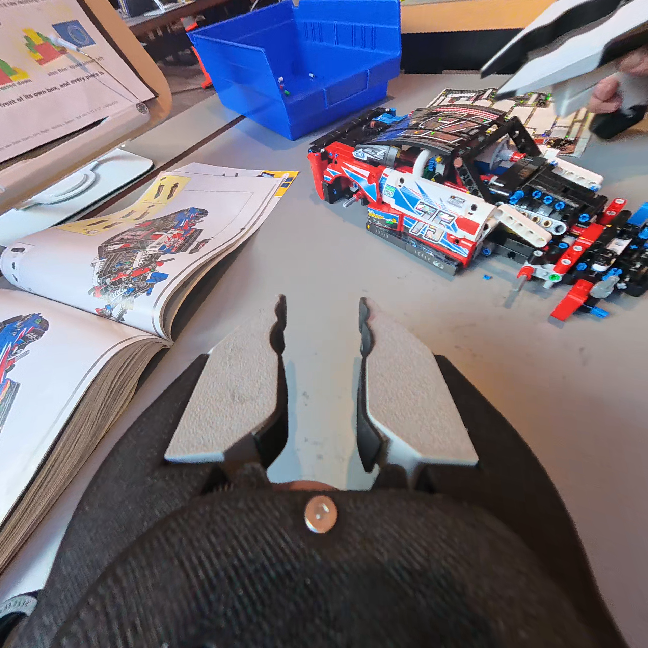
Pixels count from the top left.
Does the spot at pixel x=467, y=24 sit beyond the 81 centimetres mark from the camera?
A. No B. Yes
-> A
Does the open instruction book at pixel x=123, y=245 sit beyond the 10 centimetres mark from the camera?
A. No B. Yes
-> B
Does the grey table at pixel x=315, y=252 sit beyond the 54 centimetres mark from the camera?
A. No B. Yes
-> A
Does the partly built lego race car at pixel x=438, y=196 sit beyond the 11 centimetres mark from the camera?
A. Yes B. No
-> A
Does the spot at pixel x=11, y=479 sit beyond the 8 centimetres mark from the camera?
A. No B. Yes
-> B
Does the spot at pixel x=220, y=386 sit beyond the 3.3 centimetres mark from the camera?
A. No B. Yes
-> B
